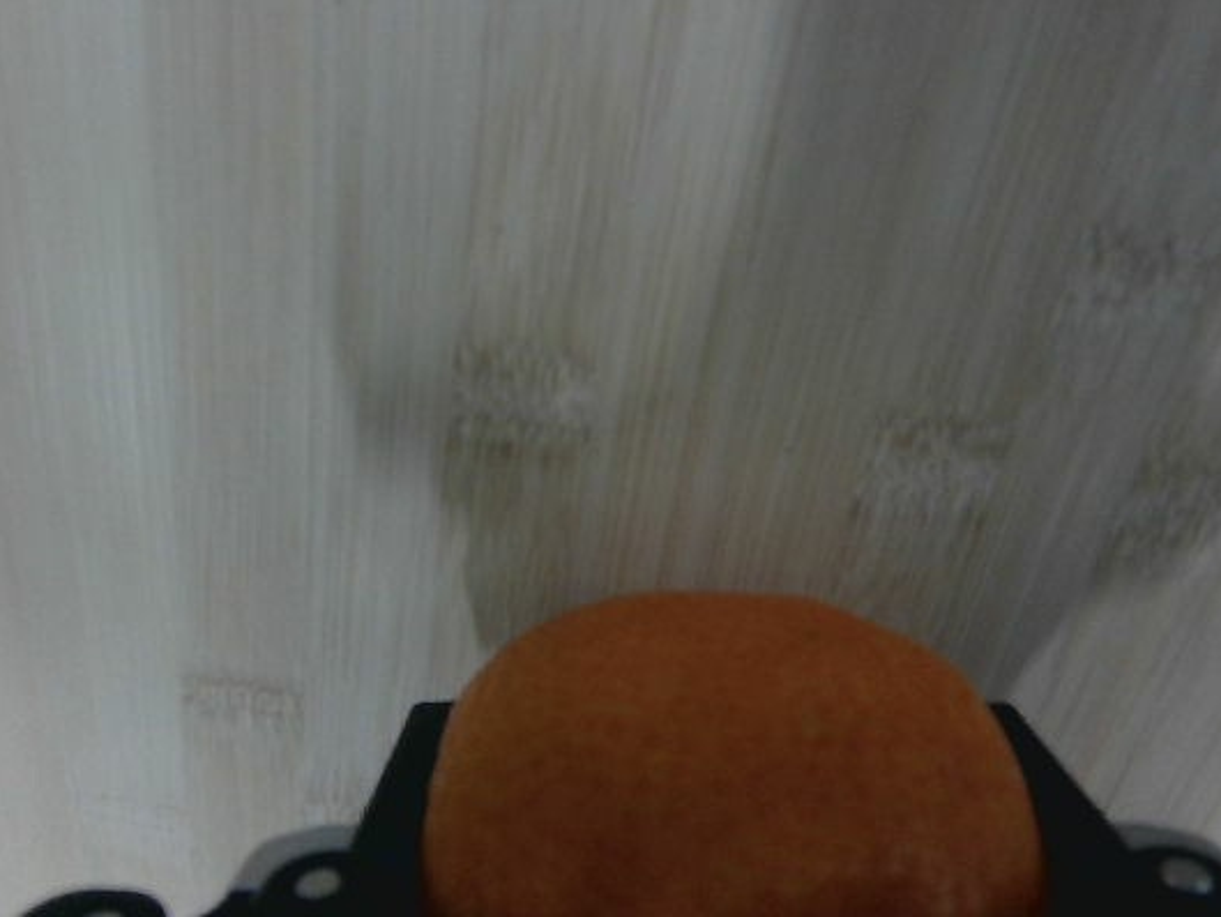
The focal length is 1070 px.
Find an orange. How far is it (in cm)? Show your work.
Position in the image: (696, 754)
Opposite edges: (441, 754), (1012, 754)
Span in pixels = 1012 - 441 = 571 px
True span ≈ 6.5 cm
Distance = focal length * true span / span in pixels = 1070 * 6.5 / 571 = 12.2 cm
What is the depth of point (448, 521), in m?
0.153
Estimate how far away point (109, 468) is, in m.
0.150
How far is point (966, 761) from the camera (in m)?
0.117
